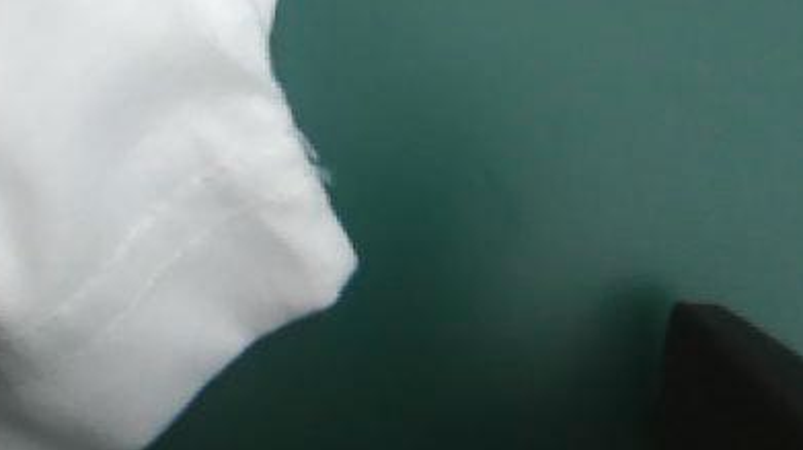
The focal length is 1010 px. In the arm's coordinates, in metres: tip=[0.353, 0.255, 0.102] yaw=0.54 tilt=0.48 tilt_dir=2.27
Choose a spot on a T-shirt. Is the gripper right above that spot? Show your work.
T-shirt: at (17, 118)
Spot straight below the gripper: (319, 363)
Gap right in the image ≈ -0.037 m
Gap up in the image ≈ 0.030 m
Image right, in the arm's axes = (cos(yaw), sin(yaw)) = (cos(0.54), sin(0.54)) = (0.858, 0.514)
Image up, in the arm's axes = (-sin(yaw), cos(yaw)) = (-0.514, 0.858)
Move = gap right · image right + gap up · image up = -0.037 · (0.858, 0.514) + 0.030 · (-0.514, 0.858) = (-0.047, 0.007) m
New position = tip + move = (0.353, 0.255) + (-0.047, 0.007) = (0.306, 0.262) m
Distance to move = √((-0.047)² + 0.007²) = 0.048 m
Lined up (within 0.02 m)? 0.048 ≥ 0.02, so no
